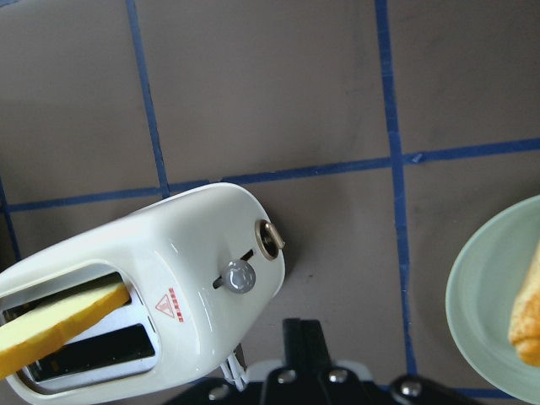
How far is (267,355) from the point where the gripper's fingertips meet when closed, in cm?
30.5

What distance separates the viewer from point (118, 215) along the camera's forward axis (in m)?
0.459

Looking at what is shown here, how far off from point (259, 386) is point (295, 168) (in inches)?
11.27

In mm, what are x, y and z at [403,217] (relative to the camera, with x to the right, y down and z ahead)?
(123, 14, 367)

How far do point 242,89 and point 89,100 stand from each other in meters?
0.183

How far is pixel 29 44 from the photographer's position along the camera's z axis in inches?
17.52

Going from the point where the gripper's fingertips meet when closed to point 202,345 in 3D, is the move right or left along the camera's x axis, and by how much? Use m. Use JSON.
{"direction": "left", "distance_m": 0.059}

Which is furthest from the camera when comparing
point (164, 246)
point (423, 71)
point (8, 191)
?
point (8, 191)

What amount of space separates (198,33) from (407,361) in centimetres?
38.9

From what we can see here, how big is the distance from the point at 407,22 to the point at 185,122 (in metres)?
0.231

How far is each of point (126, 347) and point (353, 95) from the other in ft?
0.947

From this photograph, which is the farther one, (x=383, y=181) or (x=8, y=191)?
(x=8, y=191)

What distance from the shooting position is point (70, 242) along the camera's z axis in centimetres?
29.5

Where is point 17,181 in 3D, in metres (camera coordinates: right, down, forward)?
(-0.321, -0.026, 0.494)

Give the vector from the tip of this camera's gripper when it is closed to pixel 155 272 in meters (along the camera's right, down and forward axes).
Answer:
(-0.089, -0.011, 0.102)

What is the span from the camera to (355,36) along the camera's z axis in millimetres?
346

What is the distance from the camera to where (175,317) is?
0.264m

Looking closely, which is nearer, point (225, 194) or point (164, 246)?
point (164, 246)

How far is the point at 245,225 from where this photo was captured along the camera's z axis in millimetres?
342

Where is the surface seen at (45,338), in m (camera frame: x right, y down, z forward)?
(-0.132, 0.079, 0.227)

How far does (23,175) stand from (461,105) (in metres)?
0.499

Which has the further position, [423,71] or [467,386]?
[467,386]

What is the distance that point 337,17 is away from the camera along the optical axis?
0.346 m

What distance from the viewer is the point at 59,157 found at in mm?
466

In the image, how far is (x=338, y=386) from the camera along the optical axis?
0.356 feet

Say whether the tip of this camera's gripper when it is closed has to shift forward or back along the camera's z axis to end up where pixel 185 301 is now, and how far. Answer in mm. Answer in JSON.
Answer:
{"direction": "forward", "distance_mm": 100}

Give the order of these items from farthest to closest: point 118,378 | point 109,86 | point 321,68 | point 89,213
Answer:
1. point 89,213
2. point 109,86
3. point 321,68
4. point 118,378
